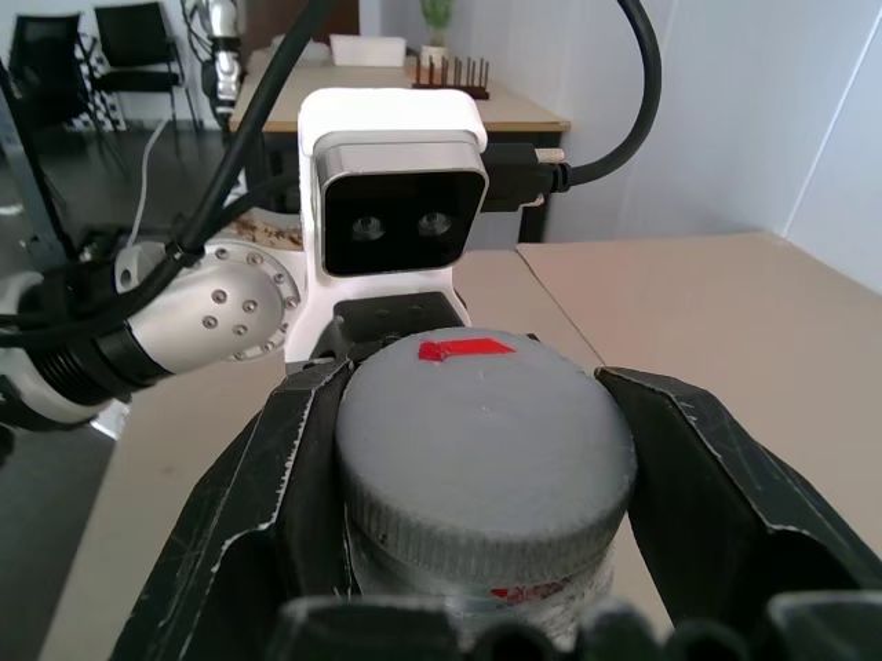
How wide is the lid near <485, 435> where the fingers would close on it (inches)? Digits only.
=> 1.7
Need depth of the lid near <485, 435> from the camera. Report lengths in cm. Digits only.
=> 8.1
